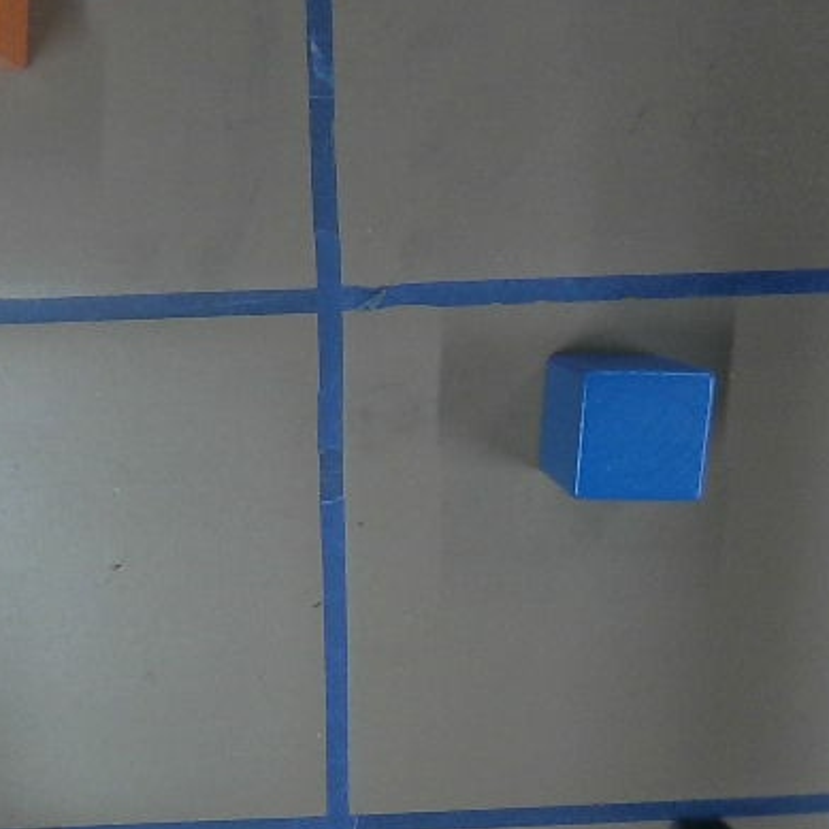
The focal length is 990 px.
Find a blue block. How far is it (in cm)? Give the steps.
Location: (627, 414)
Opposite edges: (544, 420), (708, 434)
Size in the image = √((708 - 544)² + (434 - 420)²) = 165 px
Actual size ≈ 6.2 cm
Distance from the camera = focal length · actual size / size in the image = 990 · 6.2 / 165 = 37.2 cm
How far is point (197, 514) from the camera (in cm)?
42.0
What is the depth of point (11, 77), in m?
0.377
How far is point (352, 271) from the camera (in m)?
0.397
